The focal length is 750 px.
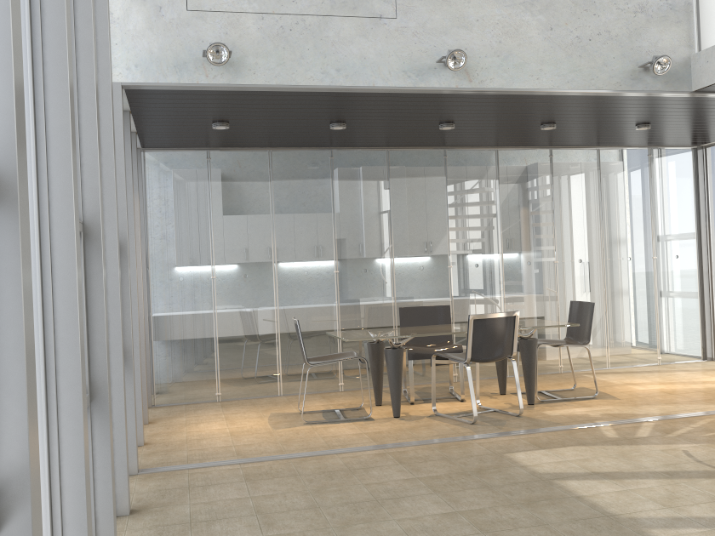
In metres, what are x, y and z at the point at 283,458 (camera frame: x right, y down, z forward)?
(-0.53, 1.37, 5.43)

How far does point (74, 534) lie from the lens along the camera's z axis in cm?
253

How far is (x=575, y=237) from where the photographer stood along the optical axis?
9.03 m

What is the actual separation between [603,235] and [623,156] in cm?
100

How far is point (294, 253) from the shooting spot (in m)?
8.26

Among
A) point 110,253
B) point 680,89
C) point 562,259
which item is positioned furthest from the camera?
point 562,259

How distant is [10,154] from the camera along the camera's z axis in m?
1.64

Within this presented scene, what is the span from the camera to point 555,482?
4553mm

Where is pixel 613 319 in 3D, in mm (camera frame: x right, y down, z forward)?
(3112, 626, 9153)

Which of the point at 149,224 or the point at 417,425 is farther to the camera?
the point at 149,224

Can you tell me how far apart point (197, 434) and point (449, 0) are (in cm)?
409

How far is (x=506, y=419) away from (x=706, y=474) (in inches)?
81.8

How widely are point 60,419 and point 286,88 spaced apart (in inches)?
138

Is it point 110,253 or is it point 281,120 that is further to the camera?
point 281,120

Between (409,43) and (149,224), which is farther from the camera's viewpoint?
(149,224)

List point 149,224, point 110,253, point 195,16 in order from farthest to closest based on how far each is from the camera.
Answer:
point 149,224 → point 195,16 → point 110,253

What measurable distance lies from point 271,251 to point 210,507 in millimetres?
4141

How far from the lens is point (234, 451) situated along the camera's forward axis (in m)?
5.76

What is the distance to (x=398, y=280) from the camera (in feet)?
28.0

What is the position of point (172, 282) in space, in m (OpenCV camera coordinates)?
(-1.94, 0.15, 7.95)

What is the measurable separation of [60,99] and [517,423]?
480cm

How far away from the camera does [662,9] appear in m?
6.20

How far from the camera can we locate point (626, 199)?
9.19 metres
